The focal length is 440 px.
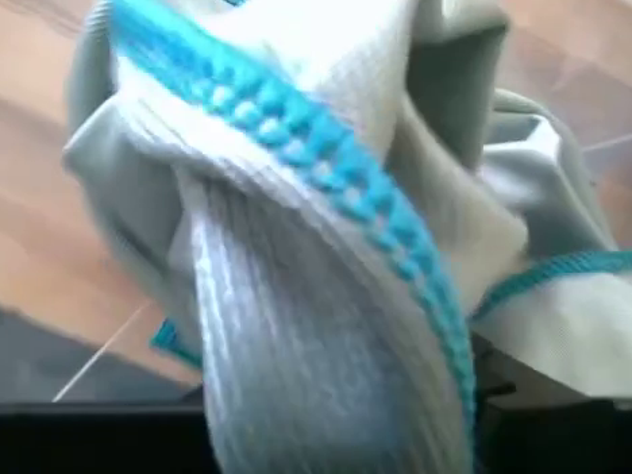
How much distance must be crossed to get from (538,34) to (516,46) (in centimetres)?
1.2

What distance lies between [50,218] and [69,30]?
0.280ft

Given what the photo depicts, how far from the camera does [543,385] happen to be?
62 millimetres

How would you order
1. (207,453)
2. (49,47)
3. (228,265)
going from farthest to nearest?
(49,47) > (228,265) > (207,453)

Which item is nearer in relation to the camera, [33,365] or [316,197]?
[316,197]

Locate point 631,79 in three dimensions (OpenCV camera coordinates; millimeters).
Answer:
(152, -76, 207)

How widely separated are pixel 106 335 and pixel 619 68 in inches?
10.97

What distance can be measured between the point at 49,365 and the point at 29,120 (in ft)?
0.381

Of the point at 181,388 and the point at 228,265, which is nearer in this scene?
the point at 228,265

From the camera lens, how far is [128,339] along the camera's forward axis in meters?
0.211

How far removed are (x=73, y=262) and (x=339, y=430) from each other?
0.193 metres

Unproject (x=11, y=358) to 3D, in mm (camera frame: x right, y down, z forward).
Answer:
(-147, 59, 211)

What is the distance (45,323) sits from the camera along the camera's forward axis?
20.9cm

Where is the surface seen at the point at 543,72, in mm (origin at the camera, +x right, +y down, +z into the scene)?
(108, -78, 205)

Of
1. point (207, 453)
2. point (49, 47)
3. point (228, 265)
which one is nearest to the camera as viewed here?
point (207, 453)

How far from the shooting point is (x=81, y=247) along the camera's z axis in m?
0.206

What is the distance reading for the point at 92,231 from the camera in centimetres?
20.6

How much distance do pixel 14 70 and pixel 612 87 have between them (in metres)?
0.279

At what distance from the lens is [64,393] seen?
0.213 metres

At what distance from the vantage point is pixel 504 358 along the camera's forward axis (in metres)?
0.070

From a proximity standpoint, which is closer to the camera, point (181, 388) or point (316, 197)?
point (316, 197)

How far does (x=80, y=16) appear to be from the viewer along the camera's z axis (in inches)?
7.64

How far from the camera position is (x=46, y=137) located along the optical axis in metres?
0.200
